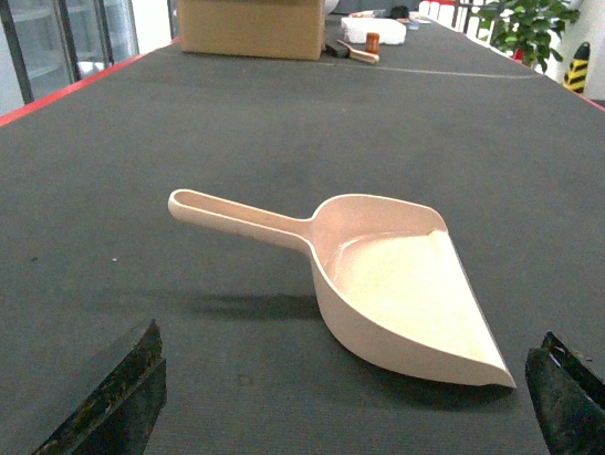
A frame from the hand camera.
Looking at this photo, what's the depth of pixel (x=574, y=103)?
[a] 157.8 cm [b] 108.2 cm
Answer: b
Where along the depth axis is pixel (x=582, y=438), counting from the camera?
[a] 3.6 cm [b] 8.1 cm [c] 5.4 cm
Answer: b
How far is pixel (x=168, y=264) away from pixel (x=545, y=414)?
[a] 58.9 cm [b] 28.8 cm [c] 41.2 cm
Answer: c
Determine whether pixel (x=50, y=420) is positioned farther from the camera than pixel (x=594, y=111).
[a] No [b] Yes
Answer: a
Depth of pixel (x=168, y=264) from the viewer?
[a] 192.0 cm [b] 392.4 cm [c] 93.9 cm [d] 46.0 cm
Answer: d
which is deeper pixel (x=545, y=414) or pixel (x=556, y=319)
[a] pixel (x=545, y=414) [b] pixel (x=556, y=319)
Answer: b
